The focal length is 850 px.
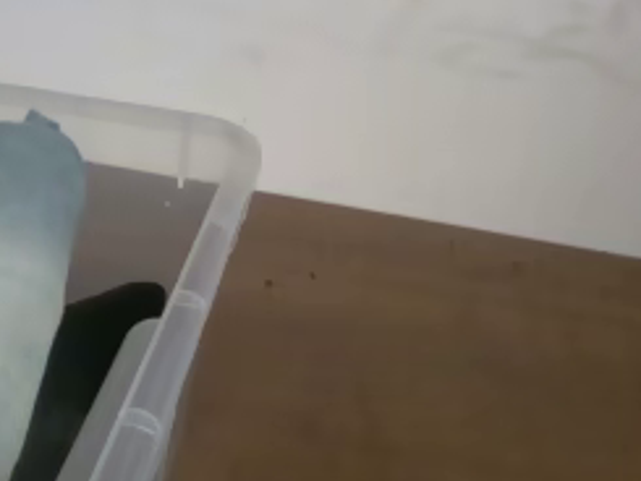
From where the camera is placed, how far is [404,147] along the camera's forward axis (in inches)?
24.65

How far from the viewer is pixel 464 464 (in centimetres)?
39.2

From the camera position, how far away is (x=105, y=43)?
1.993ft

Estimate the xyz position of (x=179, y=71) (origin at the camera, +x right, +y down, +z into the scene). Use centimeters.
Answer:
(-10.2, -12.0, 61.4)

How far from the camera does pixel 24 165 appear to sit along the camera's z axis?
0.292 m

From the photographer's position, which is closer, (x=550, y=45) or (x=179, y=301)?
(x=179, y=301)

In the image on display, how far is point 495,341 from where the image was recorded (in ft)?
1.637

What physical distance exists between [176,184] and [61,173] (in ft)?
0.191

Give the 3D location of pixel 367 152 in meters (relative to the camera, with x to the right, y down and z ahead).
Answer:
(0.033, -0.063, 0.629)

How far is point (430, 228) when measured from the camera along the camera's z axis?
63.1 centimetres

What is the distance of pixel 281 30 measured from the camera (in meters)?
0.599

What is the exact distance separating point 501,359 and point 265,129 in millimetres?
251

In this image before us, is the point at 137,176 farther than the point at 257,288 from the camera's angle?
No

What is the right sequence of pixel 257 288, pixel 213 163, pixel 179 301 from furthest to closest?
pixel 257 288 → pixel 213 163 → pixel 179 301

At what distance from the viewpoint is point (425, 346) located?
482 mm

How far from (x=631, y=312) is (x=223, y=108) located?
1.024ft

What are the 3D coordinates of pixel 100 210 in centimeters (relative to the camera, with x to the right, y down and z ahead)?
(-9.3, -1.3, 35.5)

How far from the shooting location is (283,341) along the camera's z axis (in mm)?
459

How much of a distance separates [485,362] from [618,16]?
0.844ft

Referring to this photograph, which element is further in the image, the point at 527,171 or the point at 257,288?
the point at 527,171

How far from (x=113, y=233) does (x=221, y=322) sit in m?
0.123

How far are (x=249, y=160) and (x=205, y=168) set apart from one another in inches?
1.34

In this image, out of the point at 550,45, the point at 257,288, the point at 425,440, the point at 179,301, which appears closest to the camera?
the point at 179,301
